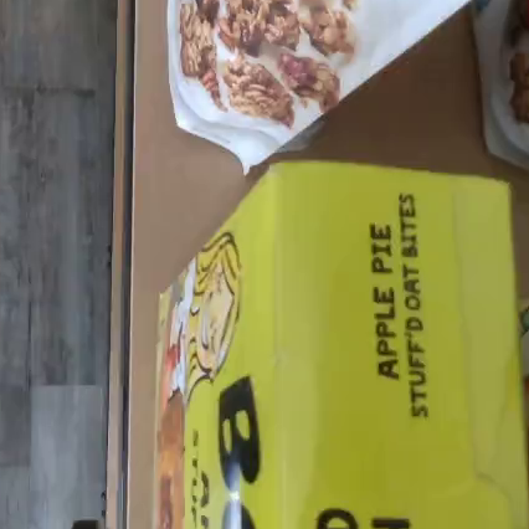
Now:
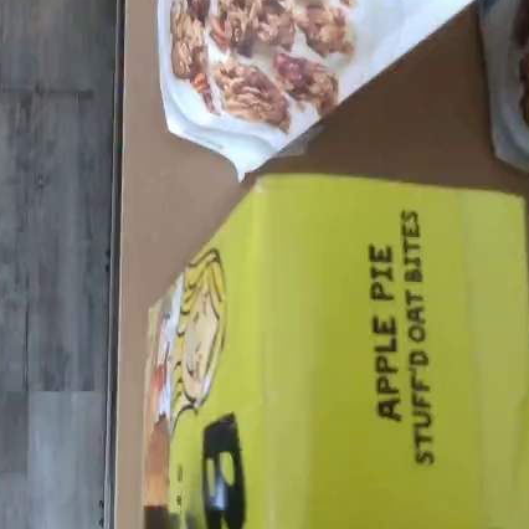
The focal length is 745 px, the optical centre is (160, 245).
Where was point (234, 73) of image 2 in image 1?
[241, 72]
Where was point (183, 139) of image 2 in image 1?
[191, 134]
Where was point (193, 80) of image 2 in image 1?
[201, 77]
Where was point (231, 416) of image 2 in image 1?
[247, 379]
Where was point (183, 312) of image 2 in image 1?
[196, 293]
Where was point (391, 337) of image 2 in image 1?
[390, 305]
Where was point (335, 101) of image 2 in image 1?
[337, 98]
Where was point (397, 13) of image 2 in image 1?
[395, 16]
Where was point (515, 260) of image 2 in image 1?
[501, 238]
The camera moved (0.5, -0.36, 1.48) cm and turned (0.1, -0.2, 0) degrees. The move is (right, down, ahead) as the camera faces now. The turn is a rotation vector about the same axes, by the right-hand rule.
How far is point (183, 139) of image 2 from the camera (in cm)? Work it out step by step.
In image 1: (191, 134)
Lens distortion: small
With the camera's turn undone = (191, 134) rotated by (-0.1, 0.2, 0) degrees = (194, 135)
Parallax in x = 194 - 183 = 11 px
Pixels from centre = 194 - 160 = 34 px
Depth = (focal length · move right - pixels from centre · move ahead) / parallax = (745 · 0.5 - 34 · 1.48) / 11 = (372.5 - 50.32) / 11 = 322.18 / 11 = 29.3 cm
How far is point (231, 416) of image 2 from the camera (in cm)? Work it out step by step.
In image 1: (247, 379)
Lens distortion: small
With the camera's turn undone = (247, 379) rotated by (-0.1, 0.2, 0) degrees = (250, 380)
Parallax in y = 380 - 416 = -36 px
Pixels from centre = 380 - 245 = 135 px
Depth = (focal length · move down - pixels from centre · move ahead) / parallax = (745 · (-0.36) - 135 · 1.48) / (-36) = (-268.2 - 199.8) / (-36) = -468 / (-36) = 13.0 cm
